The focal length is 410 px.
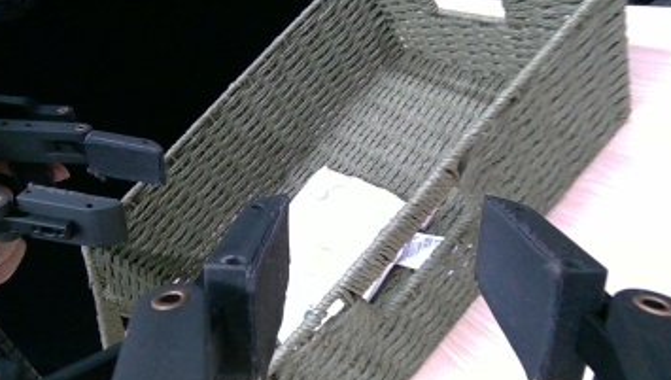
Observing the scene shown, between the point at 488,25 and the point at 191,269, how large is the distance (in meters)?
0.375

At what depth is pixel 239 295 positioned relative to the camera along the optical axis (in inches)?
2.73

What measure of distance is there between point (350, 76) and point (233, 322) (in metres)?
0.421

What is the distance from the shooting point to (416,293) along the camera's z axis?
24.4 centimetres

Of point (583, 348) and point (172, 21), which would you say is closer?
point (583, 348)

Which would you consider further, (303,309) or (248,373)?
(303,309)

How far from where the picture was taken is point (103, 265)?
14.35 inches

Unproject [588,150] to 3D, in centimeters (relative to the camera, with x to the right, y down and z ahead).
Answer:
(18.0, -2.8, 28.7)

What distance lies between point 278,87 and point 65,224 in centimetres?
28.1

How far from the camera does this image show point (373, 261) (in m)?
0.209

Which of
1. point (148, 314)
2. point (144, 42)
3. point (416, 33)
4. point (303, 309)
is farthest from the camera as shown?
point (144, 42)

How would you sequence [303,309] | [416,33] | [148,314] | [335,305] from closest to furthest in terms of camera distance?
[148,314]
[335,305]
[303,309]
[416,33]

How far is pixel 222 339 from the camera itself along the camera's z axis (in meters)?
0.071

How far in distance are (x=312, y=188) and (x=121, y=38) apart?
65.8cm

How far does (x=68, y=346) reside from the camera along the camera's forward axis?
3.700 ft

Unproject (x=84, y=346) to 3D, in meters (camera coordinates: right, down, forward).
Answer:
(-0.704, 0.440, 1.152)

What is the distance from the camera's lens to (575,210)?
0.936 feet

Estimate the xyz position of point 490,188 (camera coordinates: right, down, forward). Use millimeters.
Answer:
(92, -1, 242)

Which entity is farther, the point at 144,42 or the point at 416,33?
the point at 144,42

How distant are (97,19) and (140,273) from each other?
2.062 feet

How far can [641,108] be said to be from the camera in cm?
30.2

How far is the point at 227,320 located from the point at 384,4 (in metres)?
0.429

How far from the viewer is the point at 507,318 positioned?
8.5 centimetres
